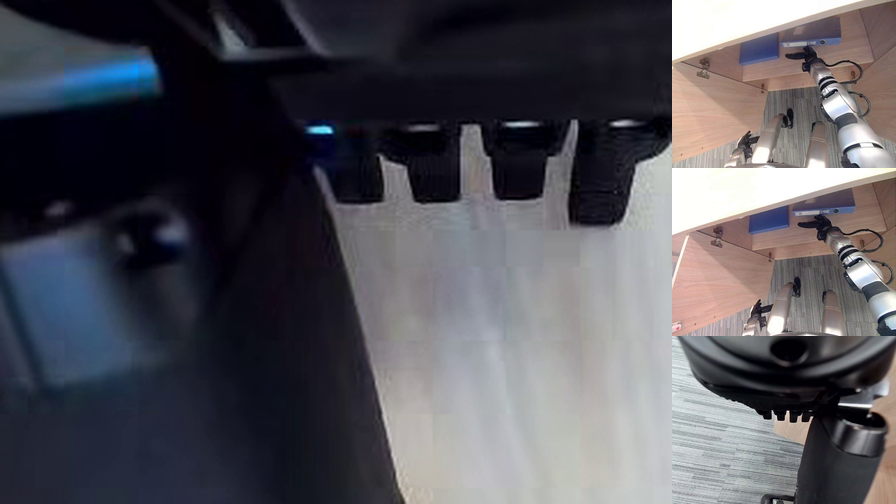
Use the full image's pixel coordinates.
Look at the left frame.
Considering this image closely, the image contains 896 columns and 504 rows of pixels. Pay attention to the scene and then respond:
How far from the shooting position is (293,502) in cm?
6.1

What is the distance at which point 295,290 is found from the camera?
2.44 inches

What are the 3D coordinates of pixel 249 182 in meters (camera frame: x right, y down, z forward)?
(-0.007, -0.005, 0.058)

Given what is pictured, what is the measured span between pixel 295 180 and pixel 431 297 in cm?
22.6

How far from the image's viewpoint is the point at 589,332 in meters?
0.215

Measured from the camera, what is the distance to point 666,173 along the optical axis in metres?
0.178

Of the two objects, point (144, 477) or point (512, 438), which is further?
point (512, 438)

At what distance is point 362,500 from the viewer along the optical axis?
0.070 meters

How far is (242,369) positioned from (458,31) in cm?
3.3

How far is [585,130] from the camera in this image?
118 millimetres

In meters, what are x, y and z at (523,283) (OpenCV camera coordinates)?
(0.065, 0.011, 0.236)

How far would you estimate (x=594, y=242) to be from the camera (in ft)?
0.669

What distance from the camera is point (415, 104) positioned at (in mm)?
72

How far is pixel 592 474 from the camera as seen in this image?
22.9 cm

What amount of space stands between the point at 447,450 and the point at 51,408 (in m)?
0.269

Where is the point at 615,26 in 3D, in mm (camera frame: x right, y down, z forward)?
(24, -20, 59)

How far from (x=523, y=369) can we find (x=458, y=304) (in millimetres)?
38

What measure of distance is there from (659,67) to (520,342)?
0.619 ft

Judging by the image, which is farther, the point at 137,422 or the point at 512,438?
the point at 512,438

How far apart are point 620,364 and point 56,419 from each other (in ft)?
0.624
